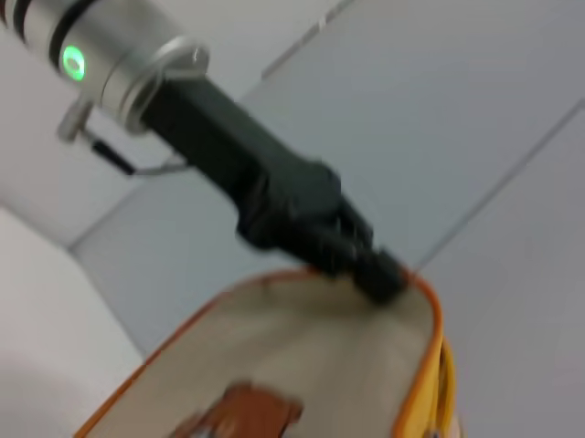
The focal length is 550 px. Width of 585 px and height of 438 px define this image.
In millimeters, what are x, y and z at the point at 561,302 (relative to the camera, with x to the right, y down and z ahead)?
(244, 76, 518)

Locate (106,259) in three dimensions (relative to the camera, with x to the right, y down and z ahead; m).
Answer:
(-0.262, 0.053, 0.759)

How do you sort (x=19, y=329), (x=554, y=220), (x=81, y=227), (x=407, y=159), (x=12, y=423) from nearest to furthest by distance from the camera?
(x=12, y=423) < (x=19, y=329) < (x=554, y=220) < (x=407, y=159) < (x=81, y=227)

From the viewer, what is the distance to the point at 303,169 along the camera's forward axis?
0.219 metres

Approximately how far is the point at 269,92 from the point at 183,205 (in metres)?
0.209

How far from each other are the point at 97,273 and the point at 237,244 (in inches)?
8.21

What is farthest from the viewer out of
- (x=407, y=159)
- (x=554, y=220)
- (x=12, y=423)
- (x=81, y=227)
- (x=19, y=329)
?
(x=81, y=227)

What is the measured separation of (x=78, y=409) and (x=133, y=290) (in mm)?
280

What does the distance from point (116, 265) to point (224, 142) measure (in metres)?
0.589

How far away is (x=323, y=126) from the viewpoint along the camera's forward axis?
736 mm

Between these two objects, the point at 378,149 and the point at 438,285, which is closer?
the point at 438,285

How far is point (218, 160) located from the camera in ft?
0.678

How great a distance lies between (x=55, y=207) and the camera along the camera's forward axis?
745 millimetres

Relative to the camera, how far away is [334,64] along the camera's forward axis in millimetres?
790

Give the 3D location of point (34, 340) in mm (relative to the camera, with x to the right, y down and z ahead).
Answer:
(-223, 102, 472)

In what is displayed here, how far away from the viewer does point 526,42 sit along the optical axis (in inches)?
26.95

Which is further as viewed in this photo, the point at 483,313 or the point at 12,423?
the point at 483,313

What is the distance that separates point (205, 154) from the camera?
8.18 inches

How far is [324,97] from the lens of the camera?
764 mm

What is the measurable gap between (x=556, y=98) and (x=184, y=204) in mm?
479

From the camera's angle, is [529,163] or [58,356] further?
[529,163]

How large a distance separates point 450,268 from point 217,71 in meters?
0.426

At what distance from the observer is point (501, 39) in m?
0.701
